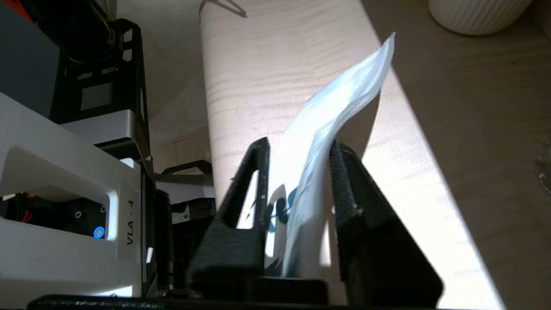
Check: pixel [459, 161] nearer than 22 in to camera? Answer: Yes.
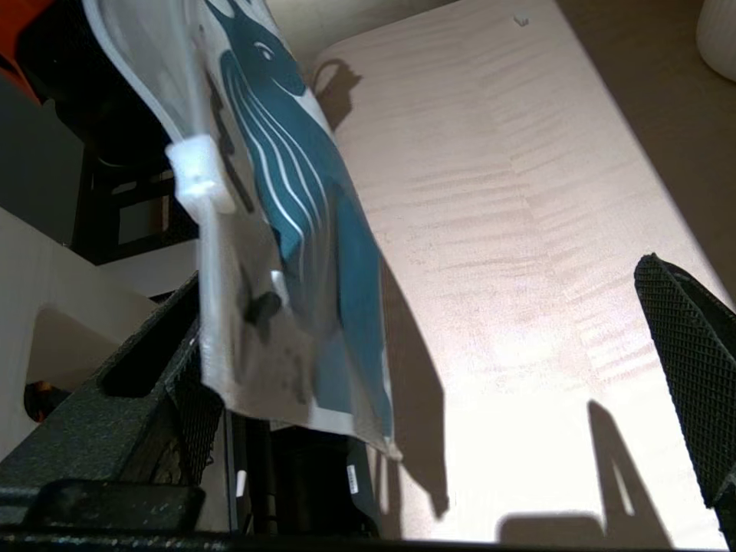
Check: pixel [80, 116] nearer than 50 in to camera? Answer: Yes.
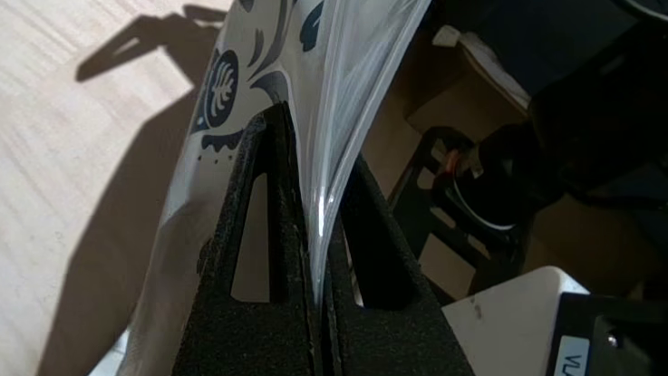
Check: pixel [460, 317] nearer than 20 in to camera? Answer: Yes.
